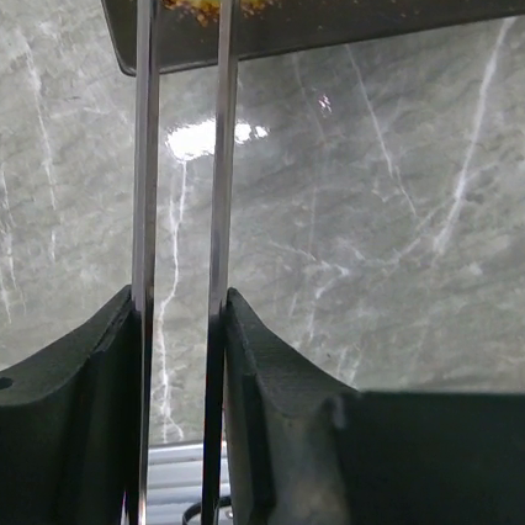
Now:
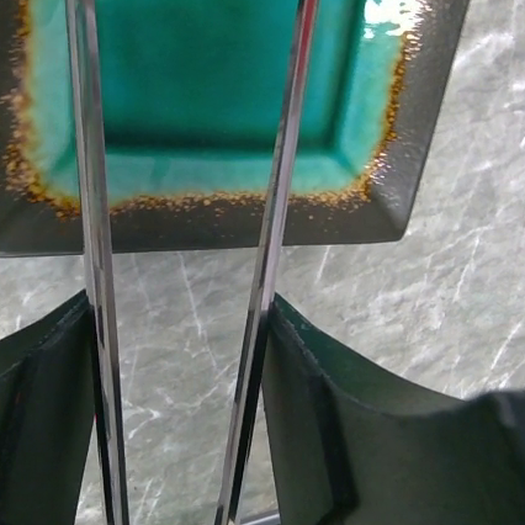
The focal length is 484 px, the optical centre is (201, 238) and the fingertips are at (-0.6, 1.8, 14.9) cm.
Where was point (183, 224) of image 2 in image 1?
[348, 8]
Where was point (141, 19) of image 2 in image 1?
out of view
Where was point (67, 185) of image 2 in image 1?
out of view
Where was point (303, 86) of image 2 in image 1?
out of view
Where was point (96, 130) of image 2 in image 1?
out of view
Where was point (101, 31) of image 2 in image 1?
out of view
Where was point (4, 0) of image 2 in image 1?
out of view
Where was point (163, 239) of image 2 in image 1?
[323, 30]
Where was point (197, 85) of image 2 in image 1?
out of view
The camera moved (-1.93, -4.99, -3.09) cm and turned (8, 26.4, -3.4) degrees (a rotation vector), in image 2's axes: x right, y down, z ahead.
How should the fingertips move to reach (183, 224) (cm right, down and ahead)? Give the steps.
Same point in image 1: (348, 8)
Lens distortion: small
Corrected for the turn = (348, 8) rotated by (-8, -26.4, 3.4) degrees = (128, 95)
Shift in y = 95 - 224 = -129 px
Pixels from centre = 95 - 238 = -143 px
Depth = (focal length * move down - pixels from centre * move ahead) / shift = (484 * (-4.99) - (-143) * (-3.09)) / (-129) = (-2415.16 - 441.87) / (-129) = -2857.03 / (-129) = 22.1 cm
Right of the camera = (x - centre x) * depth / focal length = (183 - 201) * 22.1 / 484 = -0.8 cm
Down from the camera = (y - centre y) * depth / focal length = (224 - 238) * 22.1 / 484 = -0.6 cm
Offset = (right, down, depth) - fingertips = (-0.8, -0.6, 22.1) - (-0.6, 1.8, 14.9) = (-0.2, -2.4, 7.2) cm
Between the fingers? no
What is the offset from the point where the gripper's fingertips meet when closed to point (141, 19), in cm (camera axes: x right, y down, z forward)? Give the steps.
Same point in image 1: out of view, so can't triangulate
Estimated depth ≈ 19.0 cm
Right of the camera = (x - centre x) * depth / focal length = (141 - 201) * 19.0 / 484 = -2.4 cm
Down from the camera = (y - centre y) * depth / focal length = (19 - 238) * 19.0 / 484 = -8.6 cm
Offset = (right, down, depth) - fingertips = (-2.4, -8.6, 19.0) - (-0.6, 1.8, 14.9) = (-1.8, -10.4, 4.1) cm
Between the fingers? no
